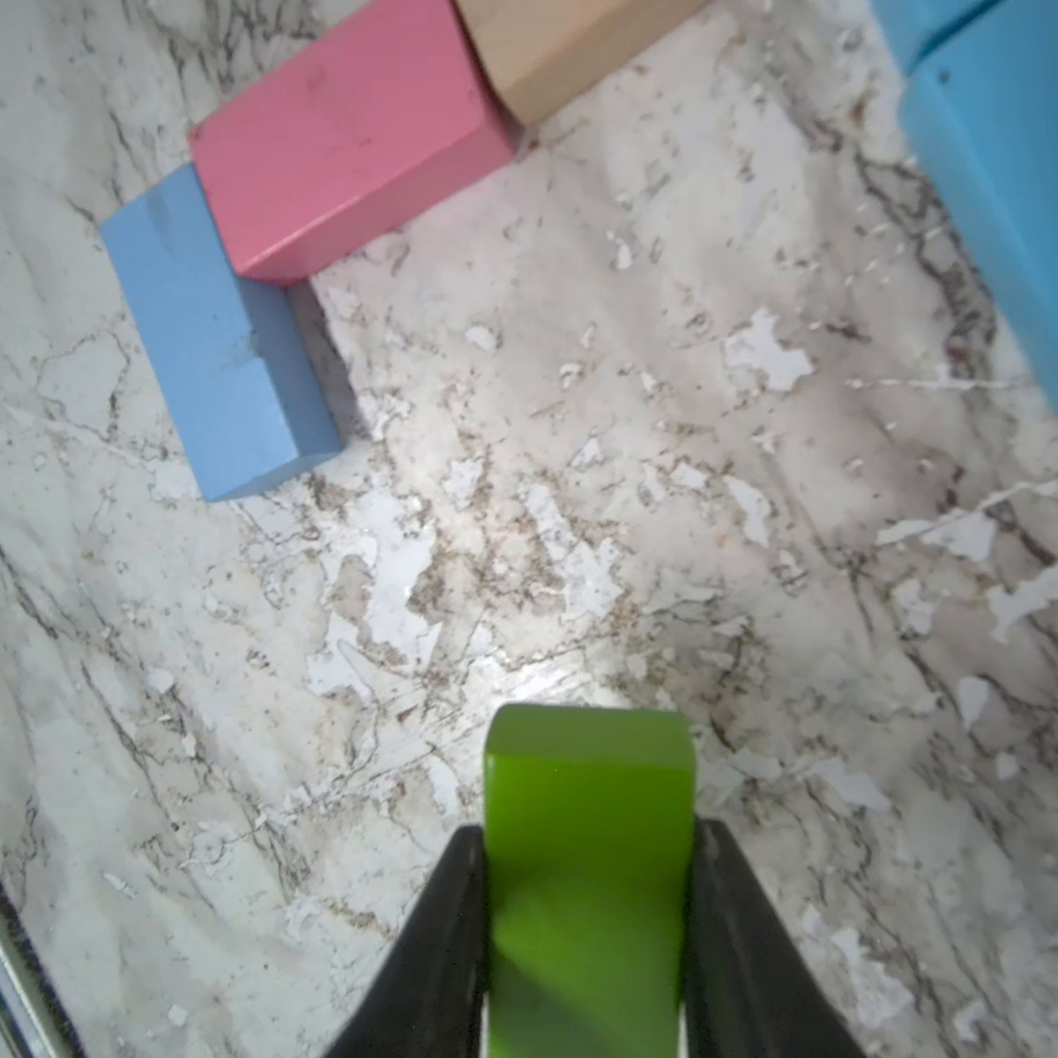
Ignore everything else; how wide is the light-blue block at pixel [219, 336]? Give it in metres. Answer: 0.032 metres.
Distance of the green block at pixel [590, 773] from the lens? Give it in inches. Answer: 3.2 inches.
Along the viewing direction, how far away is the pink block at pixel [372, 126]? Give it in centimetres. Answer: 11.1 centimetres.
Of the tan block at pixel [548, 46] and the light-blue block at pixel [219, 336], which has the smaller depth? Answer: The tan block.
